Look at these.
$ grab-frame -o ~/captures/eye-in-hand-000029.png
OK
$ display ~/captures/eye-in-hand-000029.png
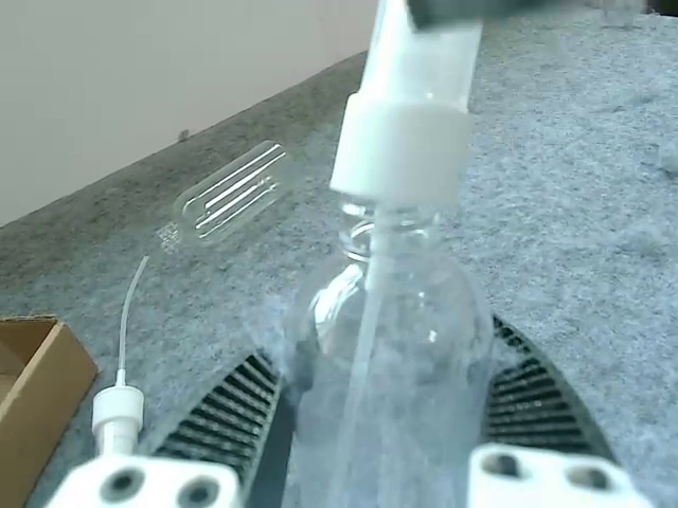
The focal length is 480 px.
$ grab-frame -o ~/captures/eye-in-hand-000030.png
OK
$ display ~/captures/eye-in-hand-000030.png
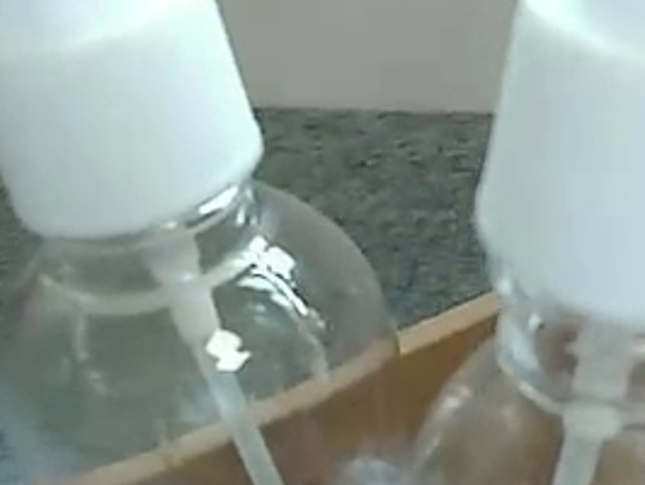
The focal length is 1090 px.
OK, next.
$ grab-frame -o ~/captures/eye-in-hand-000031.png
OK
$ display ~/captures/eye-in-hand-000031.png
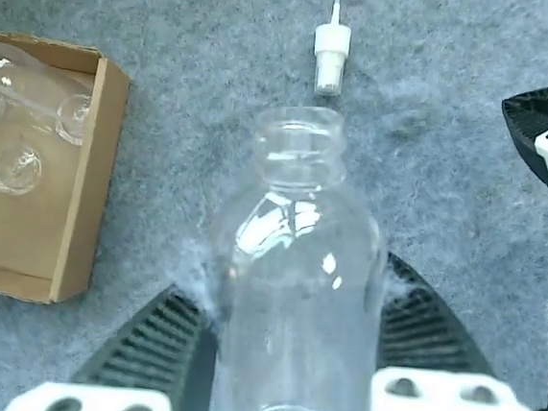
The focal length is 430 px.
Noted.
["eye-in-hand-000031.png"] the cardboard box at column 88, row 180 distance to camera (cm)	28.3
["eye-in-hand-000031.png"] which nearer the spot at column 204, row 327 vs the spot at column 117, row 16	spot at column 204, row 327
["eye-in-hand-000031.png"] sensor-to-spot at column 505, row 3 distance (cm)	27.9
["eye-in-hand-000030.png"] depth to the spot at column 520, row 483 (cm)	8.9
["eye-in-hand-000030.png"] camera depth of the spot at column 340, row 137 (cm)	34.6
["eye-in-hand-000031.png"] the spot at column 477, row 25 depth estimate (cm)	28.1
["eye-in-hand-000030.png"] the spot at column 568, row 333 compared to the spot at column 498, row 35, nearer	spot at column 568, row 333
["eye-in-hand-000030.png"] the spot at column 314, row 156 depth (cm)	34.0
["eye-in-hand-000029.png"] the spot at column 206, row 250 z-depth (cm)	34.6
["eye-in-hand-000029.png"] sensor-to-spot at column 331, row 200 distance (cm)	36.4
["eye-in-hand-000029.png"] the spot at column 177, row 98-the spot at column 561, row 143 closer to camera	spot at column 561, row 143
